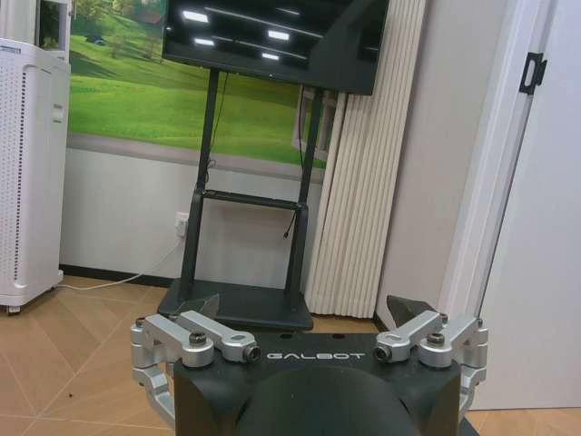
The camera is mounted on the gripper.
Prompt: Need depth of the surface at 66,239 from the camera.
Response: 1.90 meters.

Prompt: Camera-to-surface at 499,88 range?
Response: 1.14 meters.

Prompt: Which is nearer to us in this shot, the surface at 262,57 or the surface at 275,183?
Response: The surface at 262,57.

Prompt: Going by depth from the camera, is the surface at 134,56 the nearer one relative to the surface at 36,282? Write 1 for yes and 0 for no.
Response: 0

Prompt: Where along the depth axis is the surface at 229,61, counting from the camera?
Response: 1.56 meters.

